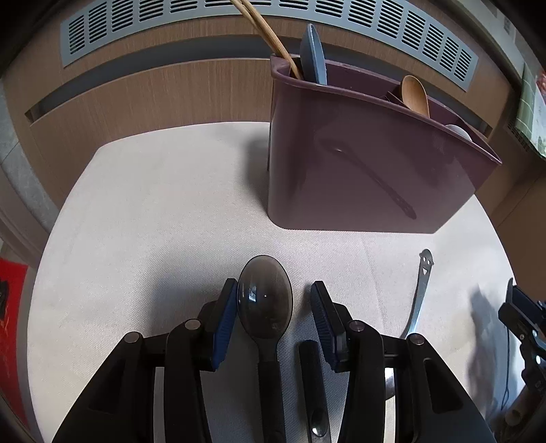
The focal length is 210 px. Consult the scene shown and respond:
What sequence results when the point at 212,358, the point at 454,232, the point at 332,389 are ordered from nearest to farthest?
the point at 212,358 < the point at 332,389 < the point at 454,232

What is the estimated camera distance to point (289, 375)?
3.81 inches

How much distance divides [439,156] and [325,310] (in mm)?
109

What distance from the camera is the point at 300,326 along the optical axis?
11.5cm

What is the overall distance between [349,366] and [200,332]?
0.193ft

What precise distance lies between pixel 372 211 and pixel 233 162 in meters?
0.132

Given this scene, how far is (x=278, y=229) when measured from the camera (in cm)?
15.3

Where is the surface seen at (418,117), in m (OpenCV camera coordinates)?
(0.068, -0.053, 0.071)

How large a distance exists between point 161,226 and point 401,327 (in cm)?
19.1

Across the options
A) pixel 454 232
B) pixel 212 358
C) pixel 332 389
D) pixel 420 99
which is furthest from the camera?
pixel 454 232

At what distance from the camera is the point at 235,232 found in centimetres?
14.8

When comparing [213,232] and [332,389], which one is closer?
[332,389]

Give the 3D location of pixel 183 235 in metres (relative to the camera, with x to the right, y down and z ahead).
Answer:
(-0.065, 0.004, 0.142)

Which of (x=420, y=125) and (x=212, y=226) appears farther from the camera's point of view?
(x=212, y=226)

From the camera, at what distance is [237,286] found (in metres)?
0.112

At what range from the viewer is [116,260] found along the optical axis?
0.404 feet

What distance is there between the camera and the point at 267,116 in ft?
0.768

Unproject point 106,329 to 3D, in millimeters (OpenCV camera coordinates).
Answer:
(-111, 66, 95)

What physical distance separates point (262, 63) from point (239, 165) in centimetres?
12.6

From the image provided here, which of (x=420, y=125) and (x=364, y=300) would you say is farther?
(x=364, y=300)

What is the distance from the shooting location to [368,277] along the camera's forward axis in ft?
0.447

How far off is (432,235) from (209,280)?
0.671ft

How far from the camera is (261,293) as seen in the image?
0.350 feet
